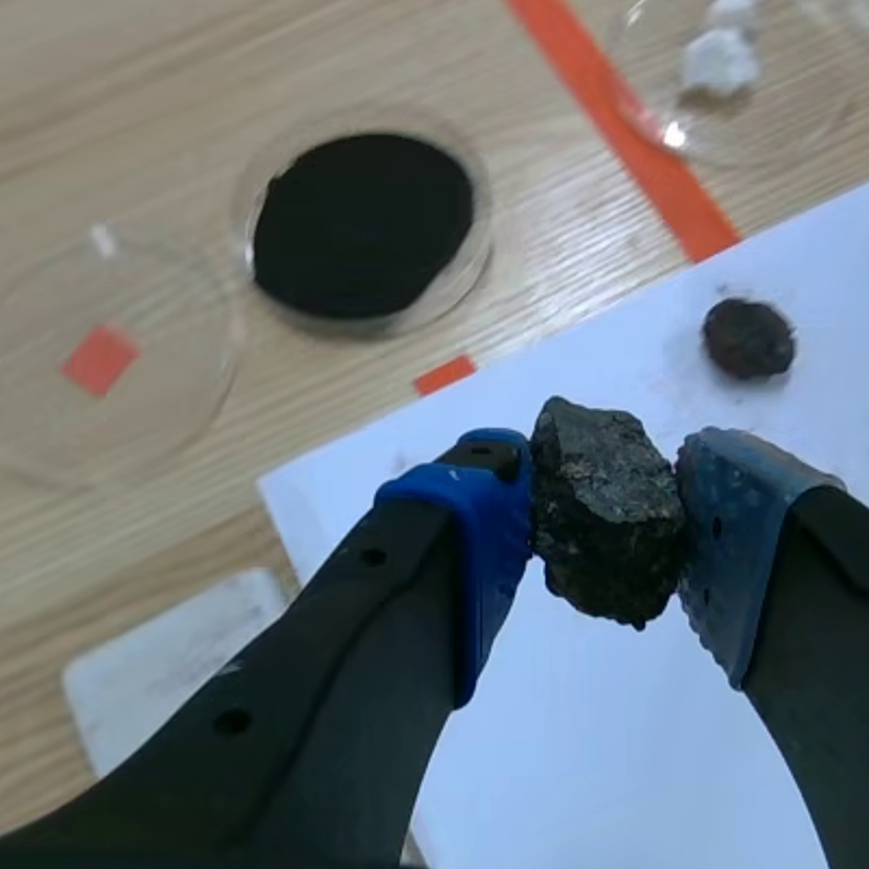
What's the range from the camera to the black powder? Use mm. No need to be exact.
That's 297 mm.

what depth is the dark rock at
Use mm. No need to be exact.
About 136 mm.

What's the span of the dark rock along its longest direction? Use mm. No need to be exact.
close to 35 mm

